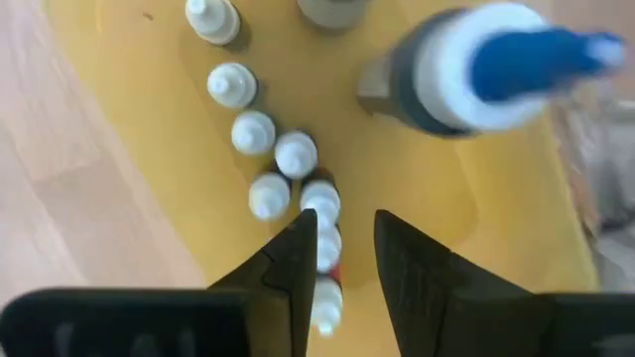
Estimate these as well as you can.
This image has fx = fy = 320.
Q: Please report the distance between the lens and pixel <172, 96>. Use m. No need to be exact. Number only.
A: 0.17
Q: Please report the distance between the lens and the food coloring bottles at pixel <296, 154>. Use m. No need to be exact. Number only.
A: 0.13
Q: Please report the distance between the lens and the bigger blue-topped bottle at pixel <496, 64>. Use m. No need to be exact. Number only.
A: 0.06
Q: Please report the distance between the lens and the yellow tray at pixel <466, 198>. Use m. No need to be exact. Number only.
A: 0.18
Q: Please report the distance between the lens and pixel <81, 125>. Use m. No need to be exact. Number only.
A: 0.17
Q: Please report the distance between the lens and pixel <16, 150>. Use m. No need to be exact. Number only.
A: 0.17
